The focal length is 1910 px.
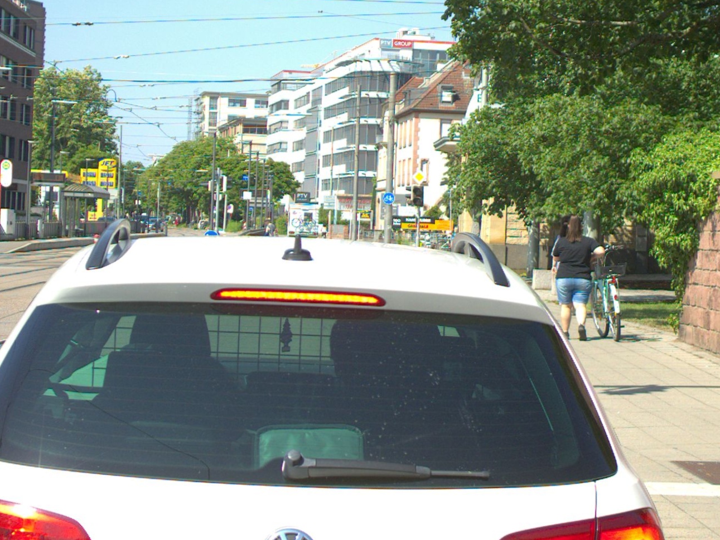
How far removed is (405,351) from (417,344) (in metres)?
0.06

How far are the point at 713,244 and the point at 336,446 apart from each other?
19.0m

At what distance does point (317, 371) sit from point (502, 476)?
484 mm

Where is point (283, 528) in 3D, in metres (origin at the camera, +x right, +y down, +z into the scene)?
(-0.15, 0.48, 3.62)

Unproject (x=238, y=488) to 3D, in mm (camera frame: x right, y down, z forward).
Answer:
(-232, 414, 3654)

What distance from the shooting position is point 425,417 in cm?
373

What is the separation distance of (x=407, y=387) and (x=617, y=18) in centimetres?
2607

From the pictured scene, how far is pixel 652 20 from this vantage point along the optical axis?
31198mm

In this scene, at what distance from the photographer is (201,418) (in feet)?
11.8

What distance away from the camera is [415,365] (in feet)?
12.6

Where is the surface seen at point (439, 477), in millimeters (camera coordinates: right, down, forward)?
(155, 403, 3736)

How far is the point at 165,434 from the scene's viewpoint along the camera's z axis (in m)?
3.66

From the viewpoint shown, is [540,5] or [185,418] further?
[540,5]

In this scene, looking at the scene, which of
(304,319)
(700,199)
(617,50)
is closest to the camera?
(304,319)

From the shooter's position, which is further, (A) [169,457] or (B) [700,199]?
(B) [700,199]

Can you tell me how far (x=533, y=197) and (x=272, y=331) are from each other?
48.6m

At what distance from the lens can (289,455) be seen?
3775 millimetres

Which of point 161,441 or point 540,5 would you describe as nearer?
point 161,441

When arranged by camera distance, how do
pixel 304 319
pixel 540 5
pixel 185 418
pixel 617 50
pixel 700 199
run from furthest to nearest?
pixel 617 50 → pixel 540 5 → pixel 700 199 → pixel 304 319 → pixel 185 418

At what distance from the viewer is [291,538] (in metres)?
3.62

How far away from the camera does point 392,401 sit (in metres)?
3.77

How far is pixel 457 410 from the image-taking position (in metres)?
3.70

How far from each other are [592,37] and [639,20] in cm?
243
